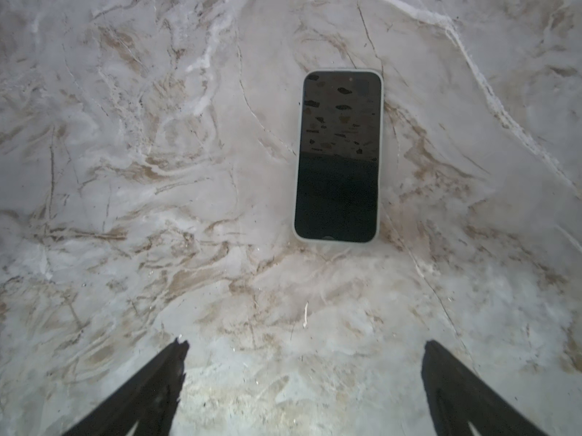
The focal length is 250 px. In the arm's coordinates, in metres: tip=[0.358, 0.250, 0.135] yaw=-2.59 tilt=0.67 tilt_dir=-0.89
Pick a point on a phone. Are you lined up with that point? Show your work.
Phone: pixel (337, 193)
Going straight down, the gripper lands at: (315, 306)
Offset right in the picture ≈ 0.020 m
Offset up in the picture ≈ 0.090 m
Picture right, in the arm's axes = (cos(yaw), sin(yaw)) = (cos(-2.59), sin(-2.59)) = (-0.852, -0.524)
Picture up, in the arm's axes = (-sin(yaw), cos(yaw)) = (0.524, -0.852)
Move = offset right × picture right + offset up × picture up = 0.020 × (-0.852, -0.524) + 0.090 × (0.524, -0.852) = (0.030, -0.087) m
Goal = tip + move = (0.358, 0.250) + (0.030, -0.087) = (0.388, 0.163) m
Distance to move = √(0.030² + (-0.087)²) = 0.092 m
Lined up (within 0.02 m)? 0.092 ≥ 0.02, so no
